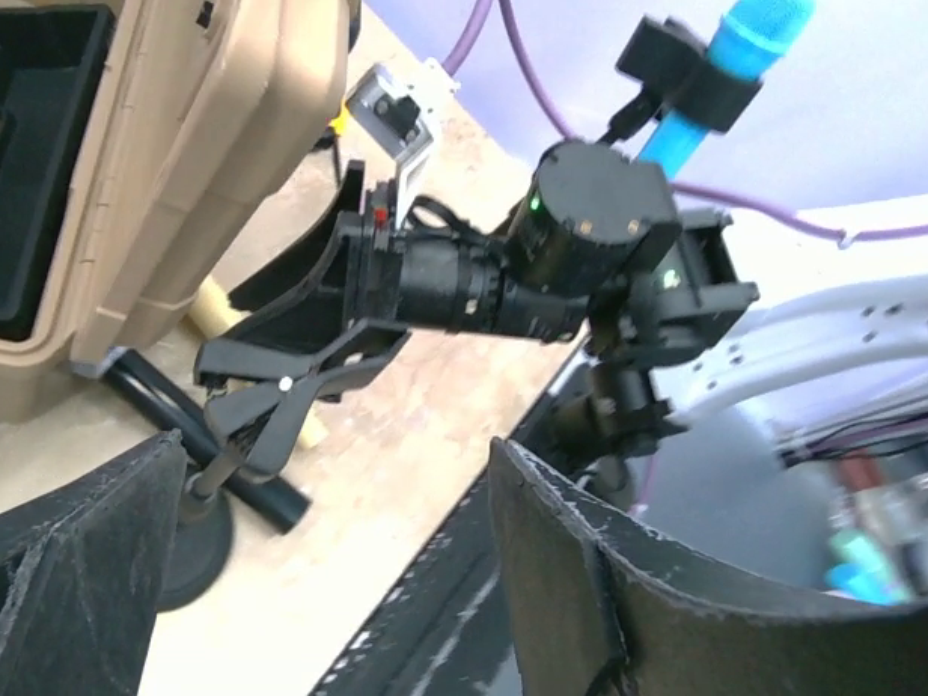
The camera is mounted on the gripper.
If the camera had to face the tan case located at <217, 100> squarely, which way would it rotate, left or right?
Options: left | right
Answer: left
Suppose you stand behind the camera facing the same way. Which shoulder, left or right, is the microphone located at <763, 24> closer to?
Options: left | right
Answer: right
